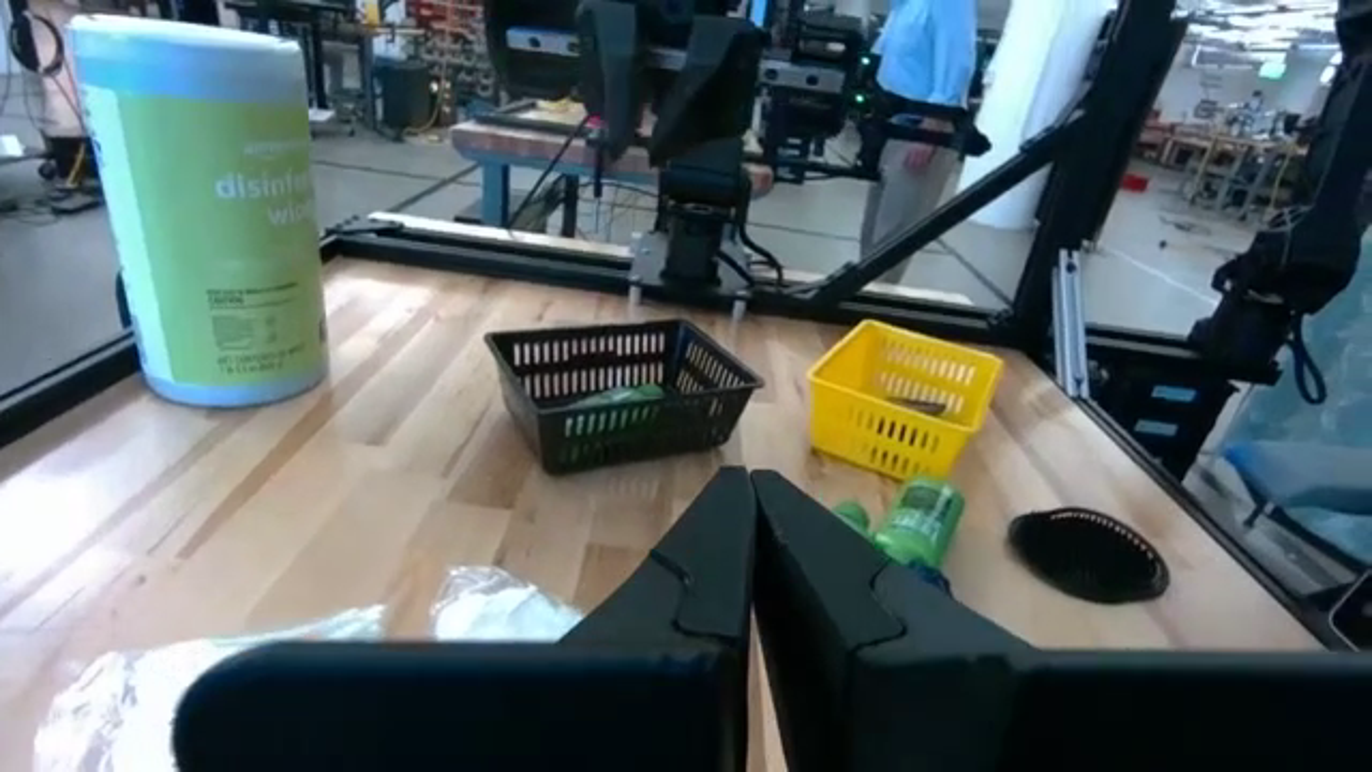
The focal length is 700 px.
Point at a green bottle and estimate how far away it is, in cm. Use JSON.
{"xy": [912, 537], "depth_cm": 36.8}
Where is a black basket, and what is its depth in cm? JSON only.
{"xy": [569, 363], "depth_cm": 48.8}
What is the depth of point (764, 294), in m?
0.72
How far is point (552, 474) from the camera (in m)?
0.42
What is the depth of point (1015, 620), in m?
0.36
